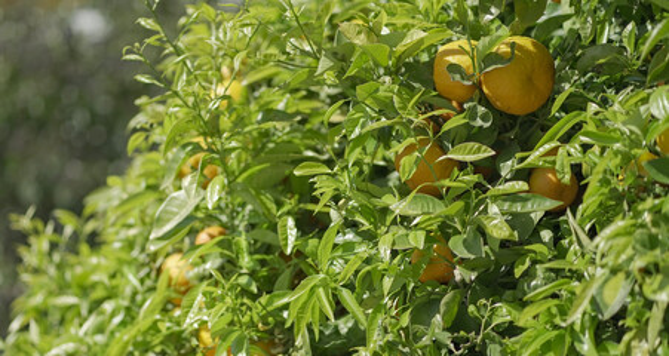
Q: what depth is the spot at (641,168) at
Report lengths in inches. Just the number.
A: 39.1
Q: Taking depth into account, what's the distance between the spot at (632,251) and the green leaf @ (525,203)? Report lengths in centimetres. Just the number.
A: 15.2
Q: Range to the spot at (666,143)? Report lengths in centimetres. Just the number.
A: 99.8
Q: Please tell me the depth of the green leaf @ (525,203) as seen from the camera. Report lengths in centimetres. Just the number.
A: 105.2
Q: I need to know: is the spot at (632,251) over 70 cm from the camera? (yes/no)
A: Yes.
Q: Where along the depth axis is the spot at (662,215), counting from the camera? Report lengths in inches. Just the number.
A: 36.6
